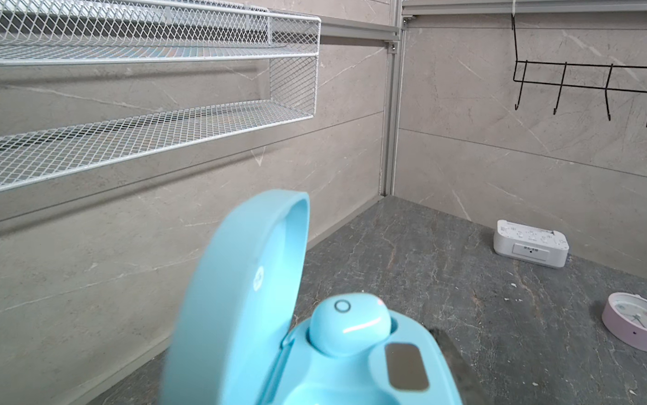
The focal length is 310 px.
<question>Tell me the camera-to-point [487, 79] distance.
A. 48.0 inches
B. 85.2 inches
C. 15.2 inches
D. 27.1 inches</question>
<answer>D. 27.1 inches</answer>
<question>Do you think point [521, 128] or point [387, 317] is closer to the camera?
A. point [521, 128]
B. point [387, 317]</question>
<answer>B. point [387, 317]</answer>
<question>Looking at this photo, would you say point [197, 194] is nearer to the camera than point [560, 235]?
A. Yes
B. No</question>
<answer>A. Yes</answer>
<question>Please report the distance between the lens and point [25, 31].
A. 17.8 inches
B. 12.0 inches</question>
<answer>B. 12.0 inches</answer>
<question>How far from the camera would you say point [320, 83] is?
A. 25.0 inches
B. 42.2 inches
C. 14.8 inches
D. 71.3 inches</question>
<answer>A. 25.0 inches</answer>
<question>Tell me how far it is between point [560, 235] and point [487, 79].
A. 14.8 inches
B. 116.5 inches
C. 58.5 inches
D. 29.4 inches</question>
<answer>A. 14.8 inches</answer>
